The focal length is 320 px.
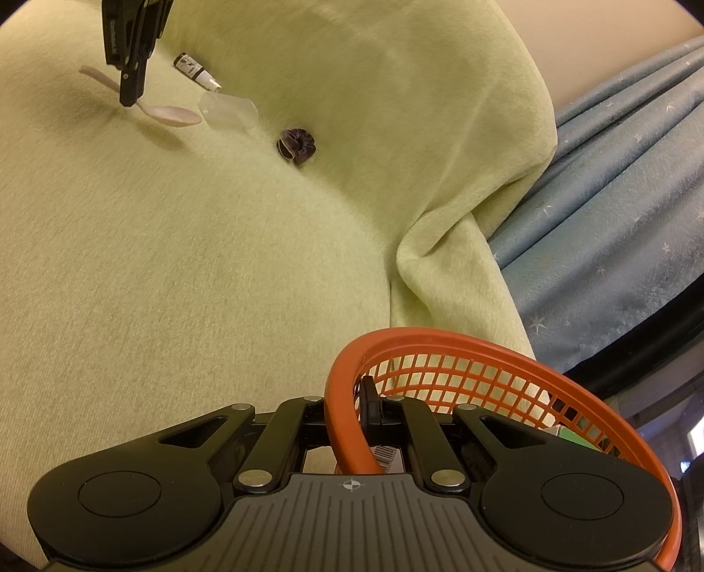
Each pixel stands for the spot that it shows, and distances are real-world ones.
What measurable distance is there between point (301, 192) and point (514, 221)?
35.4cm

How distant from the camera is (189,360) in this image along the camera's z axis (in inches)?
9.27

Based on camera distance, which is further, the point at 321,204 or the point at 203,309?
the point at 321,204

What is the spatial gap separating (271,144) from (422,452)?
0.554 meters

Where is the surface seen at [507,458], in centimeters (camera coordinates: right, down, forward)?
(3.6, 3.3, 6.0)

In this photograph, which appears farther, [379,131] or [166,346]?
[379,131]

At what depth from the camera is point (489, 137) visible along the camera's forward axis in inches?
17.28

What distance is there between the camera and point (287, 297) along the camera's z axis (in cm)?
36.5

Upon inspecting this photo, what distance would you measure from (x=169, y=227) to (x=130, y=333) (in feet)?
0.393

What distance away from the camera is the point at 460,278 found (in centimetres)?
43.4

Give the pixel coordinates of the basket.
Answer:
[440,341]

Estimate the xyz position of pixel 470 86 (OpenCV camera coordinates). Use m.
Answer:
(0.192, -0.329, 0.387)

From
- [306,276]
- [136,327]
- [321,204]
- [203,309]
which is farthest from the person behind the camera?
[321,204]

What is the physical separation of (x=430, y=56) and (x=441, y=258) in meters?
0.319

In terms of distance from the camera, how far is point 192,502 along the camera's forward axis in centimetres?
4.9

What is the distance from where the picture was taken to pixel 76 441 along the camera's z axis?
5.45 inches

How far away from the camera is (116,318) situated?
7.88 inches

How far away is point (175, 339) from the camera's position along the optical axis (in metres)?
0.235
